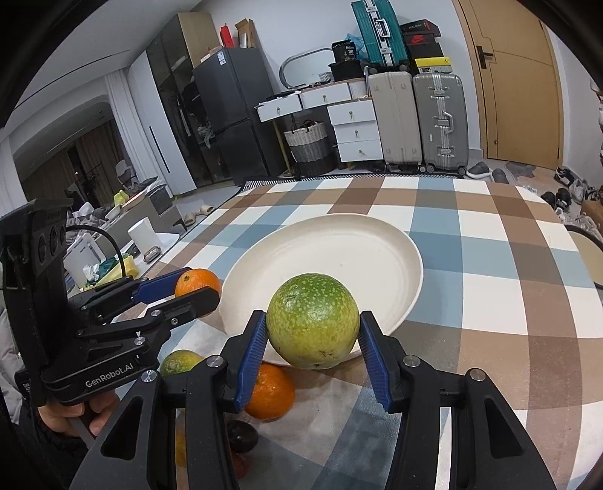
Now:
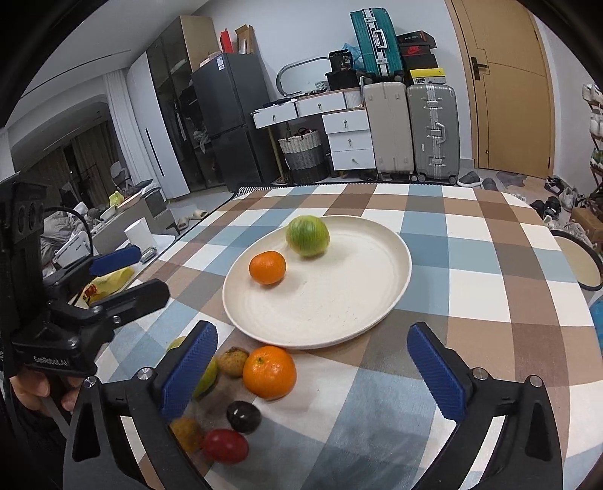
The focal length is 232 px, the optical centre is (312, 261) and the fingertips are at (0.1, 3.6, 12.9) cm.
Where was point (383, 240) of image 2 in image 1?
[392, 241]
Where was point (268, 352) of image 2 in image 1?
[265, 371]
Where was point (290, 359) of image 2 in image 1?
[289, 378]
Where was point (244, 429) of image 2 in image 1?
[240, 449]
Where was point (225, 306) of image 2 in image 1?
[222, 313]
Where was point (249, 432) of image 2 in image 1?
[246, 453]
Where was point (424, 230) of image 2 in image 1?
[435, 229]
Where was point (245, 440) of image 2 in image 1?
[242, 460]
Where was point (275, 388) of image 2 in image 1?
[272, 408]
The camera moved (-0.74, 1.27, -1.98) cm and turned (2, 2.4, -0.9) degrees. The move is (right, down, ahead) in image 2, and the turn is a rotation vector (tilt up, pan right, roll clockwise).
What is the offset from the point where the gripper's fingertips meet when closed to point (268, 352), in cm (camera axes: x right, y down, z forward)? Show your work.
Match in image 1: (265, 371)
Lens distortion: too large to triangulate
Depth ~ 15.5 cm
Right of the camera ~ -3.2 cm
Down from the camera ~ 6.6 cm
From the fingertips = (right, down, depth) - fingertips = (-3.2, 6.6, 15.5) - (0.1, 3.6, 12.9) = (-3.3, 3.0, 2.6) cm
Between the fingers? no
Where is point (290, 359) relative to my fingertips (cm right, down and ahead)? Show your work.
Match in image 1: (289, 378)
Lens distortion: too large to triangulate
Depth ~ 15.9 cm
Right of the camera ~ -1.6 cm
Down from the camera ~ 7.2 cm
From the fingertips = (right, down, depth) - fingertips = (-1.6, 7.2, 15.9) - (0.1, 3.6, 12.9) = (-1.7, 3.6, 3.0) cm
Between the fingers? no
